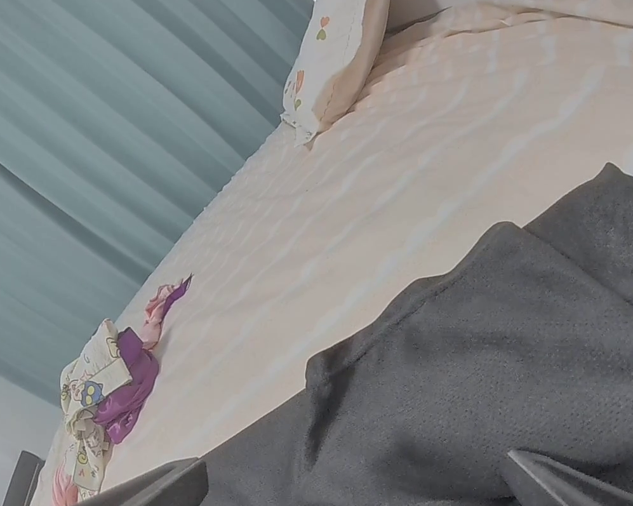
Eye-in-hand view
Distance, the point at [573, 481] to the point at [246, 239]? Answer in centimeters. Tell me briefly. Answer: About 50 centimeters apart.
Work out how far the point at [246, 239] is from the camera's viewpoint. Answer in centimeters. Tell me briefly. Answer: 51 centimeters from the camera.
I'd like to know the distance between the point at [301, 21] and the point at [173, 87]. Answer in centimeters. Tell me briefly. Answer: ~64 centimeters
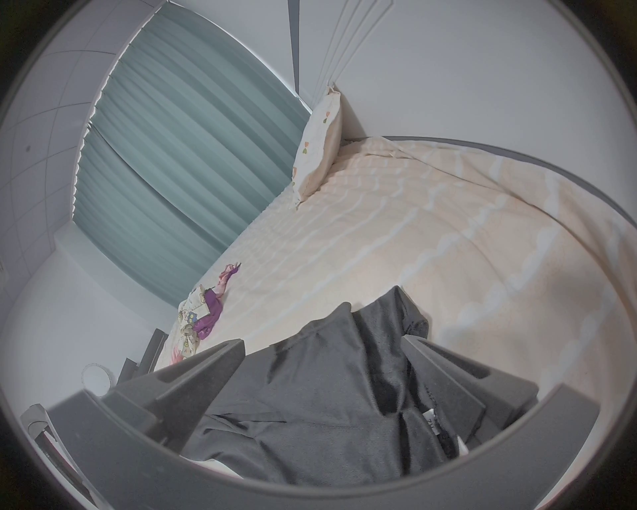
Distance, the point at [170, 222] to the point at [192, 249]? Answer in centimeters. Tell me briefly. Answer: About 40 centimeters apart.
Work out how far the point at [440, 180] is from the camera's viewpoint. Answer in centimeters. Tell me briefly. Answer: 22 centimeters from the camera.
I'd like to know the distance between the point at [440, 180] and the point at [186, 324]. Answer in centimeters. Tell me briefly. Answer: ~75 centimeters
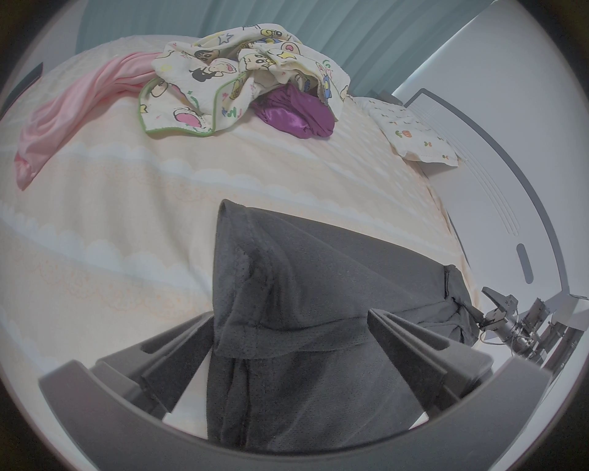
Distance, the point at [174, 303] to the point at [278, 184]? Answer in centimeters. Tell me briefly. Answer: About 12 centimeters apart.
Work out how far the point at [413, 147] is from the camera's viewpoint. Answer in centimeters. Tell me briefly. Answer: 53 centimeters from the camera.
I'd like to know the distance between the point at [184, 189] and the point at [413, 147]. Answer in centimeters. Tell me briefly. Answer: ~81 centimeters
